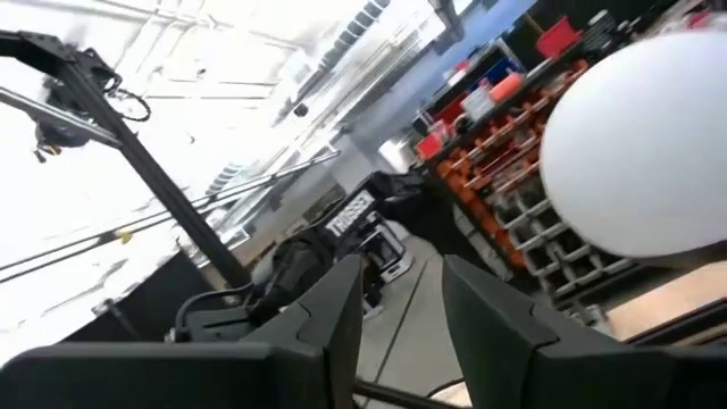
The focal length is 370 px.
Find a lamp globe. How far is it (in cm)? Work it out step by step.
Position in the image: (636, 148)
Endpoints: (633, 43), (633, 257)
Apparent size = 257 − 43 = 214 px
Physical size ≈ 17.8 cm
Depth = focal length × physical size ÷ apparent size = 370 × 17.8 ÷ 214 = 30.8 cm
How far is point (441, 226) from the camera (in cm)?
53.7
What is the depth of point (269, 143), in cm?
491.7
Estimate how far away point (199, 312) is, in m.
0.32
